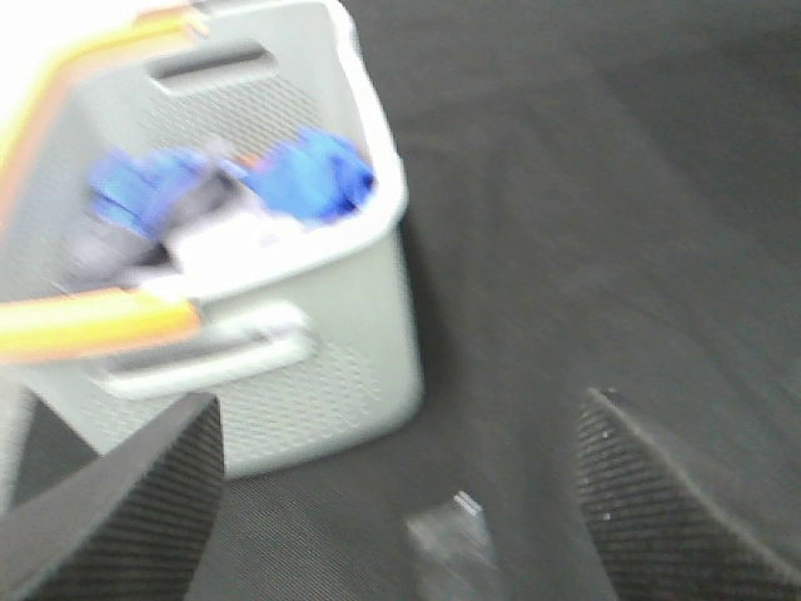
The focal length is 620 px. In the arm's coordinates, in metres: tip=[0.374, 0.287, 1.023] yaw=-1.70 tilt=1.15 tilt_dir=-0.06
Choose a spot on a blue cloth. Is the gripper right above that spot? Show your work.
Blue cloth: pixel (306, 177)
Spot straight below the gripper: below the image
Error right in the image ≈ -0.103 m
Error up in the image ≈ 0.370 m
Image right, in the arm's axes = (cos(yaw), sin(yaw)) = (cos(-1.70), sin(-1.70)) = (-0.129, -0.992)
Image up, in the arm's axes = (-sin(yaw), cos(yaw)) = (0.992, -0.129)
Move = error right * image right + error up * image up = -0.103 * (-0.129, -0.992) + 0.370 * (0.992, -0.129) = (0.380, 0.054) m
New position = tip + move = (0.374, 0.287) + (0.380, 0.054) = (0.754, 0.341) m
Distance to move = sqrt(0.380^2 + 0.054^2) = 0.384 m
Lined up (within 0.02 m)? 0.384 >= 0.02, so no
